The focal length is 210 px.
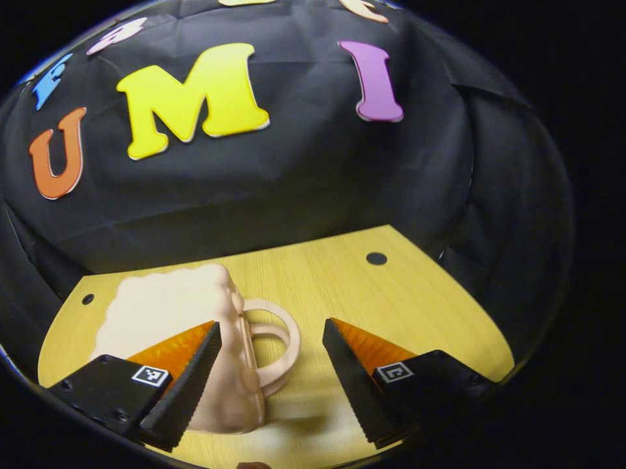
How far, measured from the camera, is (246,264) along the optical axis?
0.471 meters

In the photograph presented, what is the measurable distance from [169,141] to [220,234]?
262mm

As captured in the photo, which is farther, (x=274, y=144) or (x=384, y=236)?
(x=384, y=236)

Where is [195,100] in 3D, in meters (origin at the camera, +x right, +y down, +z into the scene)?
(-0.200, -0.287, 0.257)

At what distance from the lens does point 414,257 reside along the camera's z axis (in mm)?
484

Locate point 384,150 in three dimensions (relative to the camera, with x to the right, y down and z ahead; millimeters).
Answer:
(176, -221, 429)

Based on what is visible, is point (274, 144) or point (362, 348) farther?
point (274, 144)

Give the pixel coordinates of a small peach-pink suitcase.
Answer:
(171, 312)

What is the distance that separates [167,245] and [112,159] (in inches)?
10.84

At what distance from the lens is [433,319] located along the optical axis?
0.322m

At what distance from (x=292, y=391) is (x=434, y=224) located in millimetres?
638

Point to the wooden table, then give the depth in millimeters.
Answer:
[394,299], 377 millimeters

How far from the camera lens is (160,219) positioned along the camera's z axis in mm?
360

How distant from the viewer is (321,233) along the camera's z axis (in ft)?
1.711

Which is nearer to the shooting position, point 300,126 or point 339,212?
point 300,126

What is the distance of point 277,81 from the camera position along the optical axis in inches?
11.03

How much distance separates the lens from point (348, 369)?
3.50 inches

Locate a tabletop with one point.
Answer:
(87,299)

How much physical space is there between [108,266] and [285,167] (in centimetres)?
58.4

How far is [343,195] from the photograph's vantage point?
47.3cm
